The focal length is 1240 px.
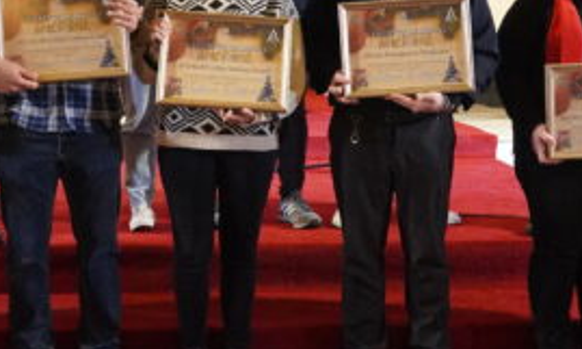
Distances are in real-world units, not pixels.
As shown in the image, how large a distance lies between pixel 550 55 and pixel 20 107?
172 centimetres

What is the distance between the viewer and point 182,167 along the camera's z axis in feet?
12.7

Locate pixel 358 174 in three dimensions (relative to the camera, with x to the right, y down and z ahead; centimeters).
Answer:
(22, 0, 404)

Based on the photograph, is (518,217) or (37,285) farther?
(518,217)

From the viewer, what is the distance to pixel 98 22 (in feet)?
12.1

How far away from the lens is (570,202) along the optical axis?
4101 mm

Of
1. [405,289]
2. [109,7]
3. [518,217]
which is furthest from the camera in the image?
[518,217]

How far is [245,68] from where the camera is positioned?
3.73 metres

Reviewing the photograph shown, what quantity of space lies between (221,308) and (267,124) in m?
0.67

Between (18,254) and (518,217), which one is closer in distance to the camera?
(18,254)

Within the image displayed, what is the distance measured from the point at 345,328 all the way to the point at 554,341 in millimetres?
714

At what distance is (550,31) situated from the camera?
4.09 metres

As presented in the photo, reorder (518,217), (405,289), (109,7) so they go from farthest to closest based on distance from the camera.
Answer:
1. (518,217)
2. (405,289)
3. (109,7)

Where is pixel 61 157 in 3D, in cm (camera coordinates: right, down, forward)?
(-71, -5, 384)

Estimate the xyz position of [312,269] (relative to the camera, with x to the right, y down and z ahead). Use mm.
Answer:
(82, 364, 4821)

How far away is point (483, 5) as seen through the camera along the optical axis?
13.3 feet

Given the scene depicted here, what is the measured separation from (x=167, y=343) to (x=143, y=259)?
528 millimetres

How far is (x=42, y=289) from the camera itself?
394cm

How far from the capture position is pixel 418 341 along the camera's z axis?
4.17 m

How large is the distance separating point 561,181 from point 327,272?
110 centimetres

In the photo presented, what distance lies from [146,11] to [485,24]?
110 centimetres

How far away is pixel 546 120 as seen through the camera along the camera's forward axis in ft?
13.2
